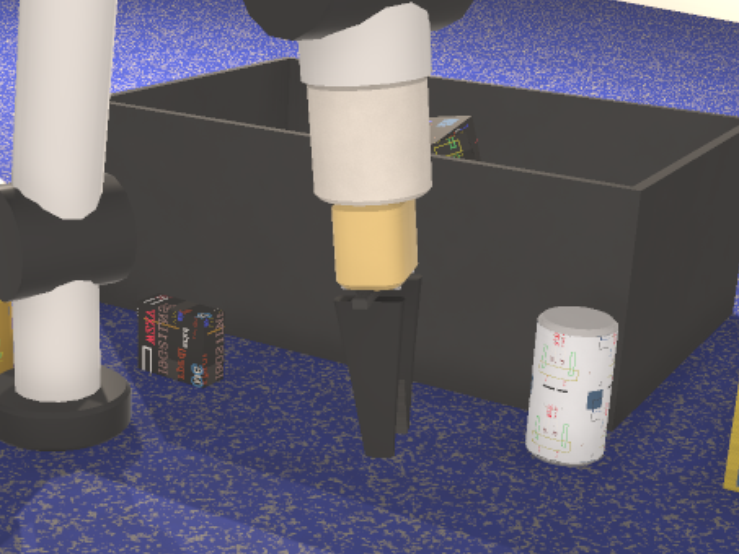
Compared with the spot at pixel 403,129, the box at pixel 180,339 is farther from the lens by 52.4 cm.
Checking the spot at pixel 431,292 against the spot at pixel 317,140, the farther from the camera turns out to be the spot at pixel 431,292.
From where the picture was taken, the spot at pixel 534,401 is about 115.6 cm away.
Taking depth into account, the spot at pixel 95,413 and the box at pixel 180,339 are 16.1 cm apart.
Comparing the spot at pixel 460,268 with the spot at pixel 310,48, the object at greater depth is the spot at pixel 460,268.
